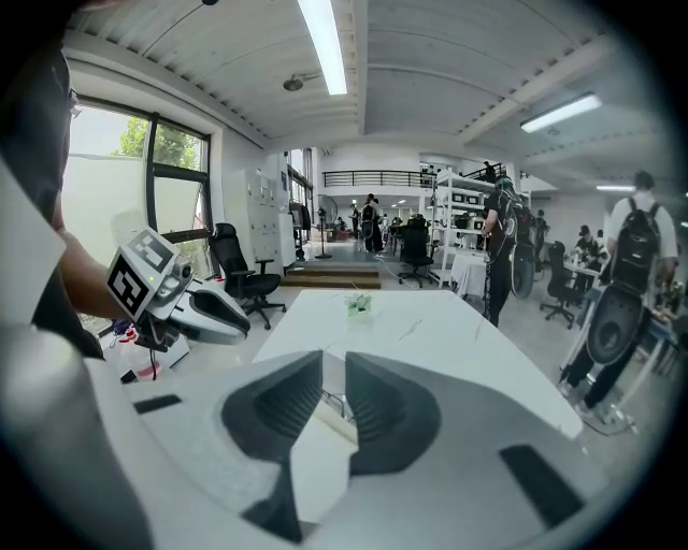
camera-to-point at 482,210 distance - 2.3 meters
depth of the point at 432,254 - 2.7 meters
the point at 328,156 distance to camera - 3.9 meters
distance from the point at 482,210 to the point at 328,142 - 3.1 meters
